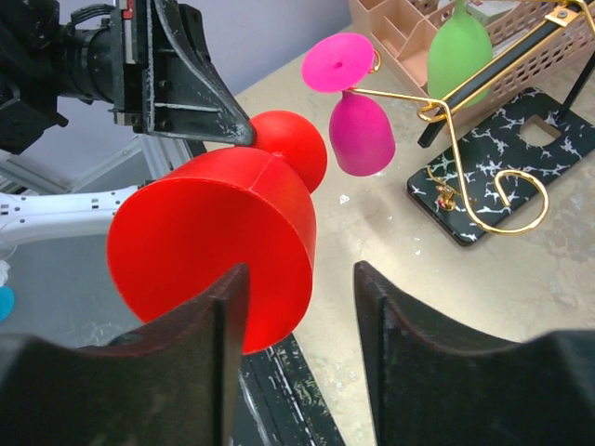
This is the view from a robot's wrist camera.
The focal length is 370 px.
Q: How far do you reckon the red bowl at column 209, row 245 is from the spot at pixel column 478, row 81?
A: 11.4 inches
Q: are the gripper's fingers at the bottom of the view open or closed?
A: open
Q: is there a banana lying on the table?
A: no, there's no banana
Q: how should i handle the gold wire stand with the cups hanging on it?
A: move it gently so the cups don't swing or fall
